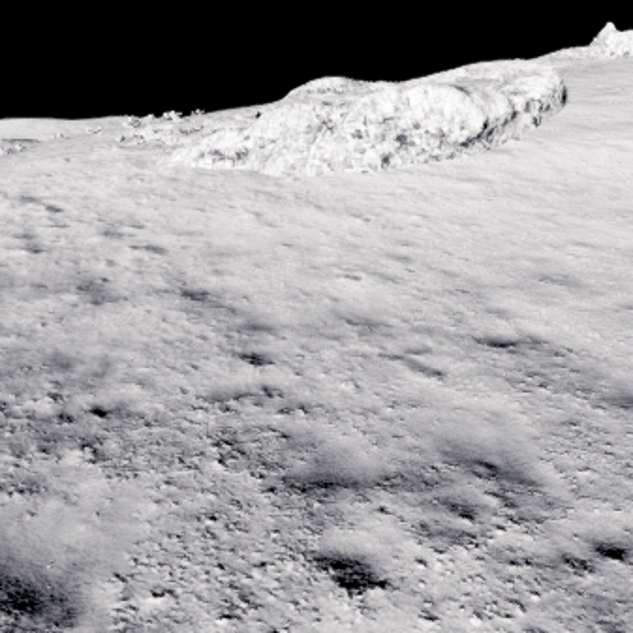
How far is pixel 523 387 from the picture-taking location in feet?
25.7

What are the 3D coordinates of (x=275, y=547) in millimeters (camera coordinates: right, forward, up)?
(-293, 5617, -1924)

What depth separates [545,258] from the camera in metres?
12.1

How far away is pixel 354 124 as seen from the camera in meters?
19.0

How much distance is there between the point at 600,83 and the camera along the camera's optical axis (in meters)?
24.6

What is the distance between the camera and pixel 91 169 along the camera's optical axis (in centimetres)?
2342

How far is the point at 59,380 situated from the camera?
8794mm

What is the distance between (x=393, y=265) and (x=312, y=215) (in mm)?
4386

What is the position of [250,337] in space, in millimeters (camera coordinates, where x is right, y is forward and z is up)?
(-944, 9767, -256)

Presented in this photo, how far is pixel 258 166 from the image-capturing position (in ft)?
67.8

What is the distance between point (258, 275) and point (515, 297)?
16.8 feet

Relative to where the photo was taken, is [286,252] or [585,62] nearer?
[286,252]

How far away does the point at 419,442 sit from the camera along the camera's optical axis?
6926 millimetres

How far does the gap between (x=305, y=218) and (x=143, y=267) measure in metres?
4.34

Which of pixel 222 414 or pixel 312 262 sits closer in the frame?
pixel 222 414

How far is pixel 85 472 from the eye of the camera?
6851 mm

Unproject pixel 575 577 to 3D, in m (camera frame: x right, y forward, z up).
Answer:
(2.17, 5.04, -2.14)

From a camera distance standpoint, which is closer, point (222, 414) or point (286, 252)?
point (222, 414)

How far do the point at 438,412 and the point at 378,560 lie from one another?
8.00 feet

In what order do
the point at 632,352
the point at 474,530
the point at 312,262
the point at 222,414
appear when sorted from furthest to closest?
the point at 312,262 → the point at 632,352 → the point at 222,414 → the point at 474,530

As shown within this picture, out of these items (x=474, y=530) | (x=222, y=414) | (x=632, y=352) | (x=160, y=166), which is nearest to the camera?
(x=474, y=530)

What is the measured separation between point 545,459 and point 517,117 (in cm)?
1688

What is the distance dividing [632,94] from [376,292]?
61.7ft
